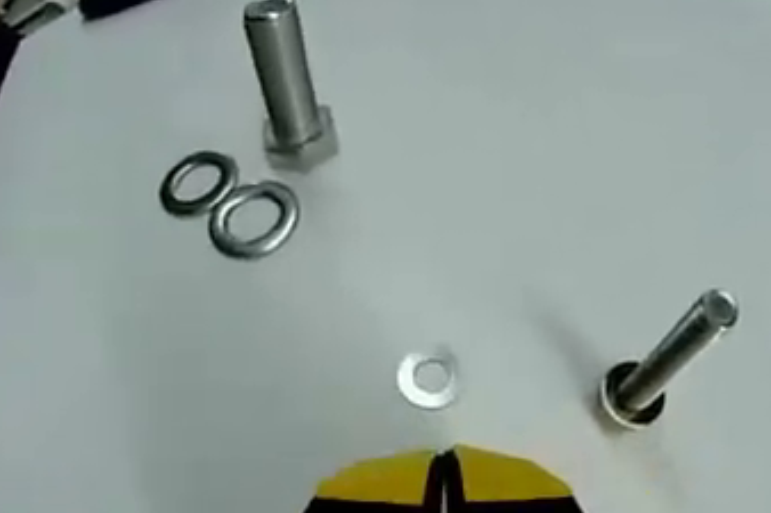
1. where is the washer @ (429, 379) relative to the small threaded stud @ (667, 361) in camera left/right, up/down, forward/back terms? Report lengths in centimetres. Positive means right and up and forward. Answer in JSON.
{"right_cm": -5, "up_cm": -1, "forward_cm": 4}
2. In the robot's view, is the washer narrower than 3 centimetres? Answer in JSON.
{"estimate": true}
